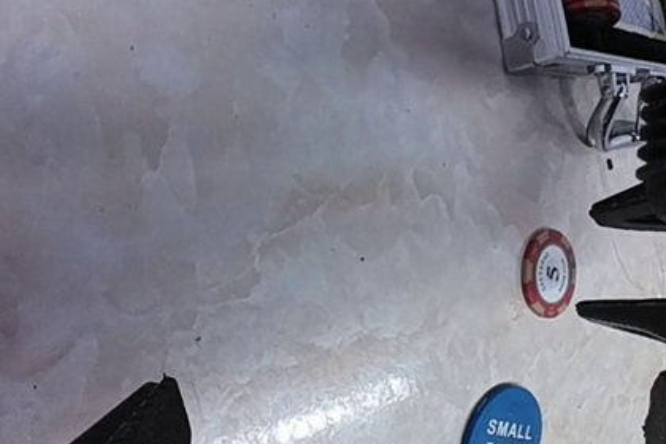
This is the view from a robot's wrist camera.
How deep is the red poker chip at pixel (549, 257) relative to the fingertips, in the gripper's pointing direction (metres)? 0.130m.
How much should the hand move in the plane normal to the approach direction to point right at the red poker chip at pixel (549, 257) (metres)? 0.062m to the right and 0.066m down.
